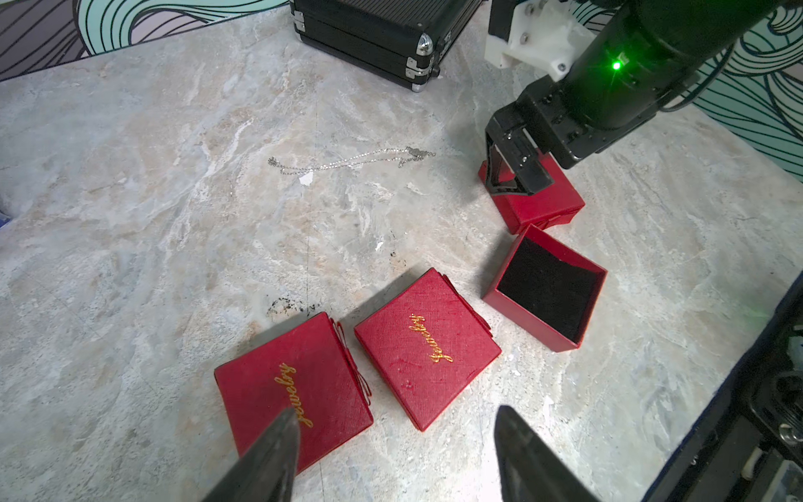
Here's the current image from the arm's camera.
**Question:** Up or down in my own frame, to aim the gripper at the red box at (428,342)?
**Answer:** down

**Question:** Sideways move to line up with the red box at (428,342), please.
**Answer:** 2.5 cm to the right

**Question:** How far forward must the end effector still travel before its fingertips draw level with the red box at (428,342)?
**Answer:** 10.6 cm

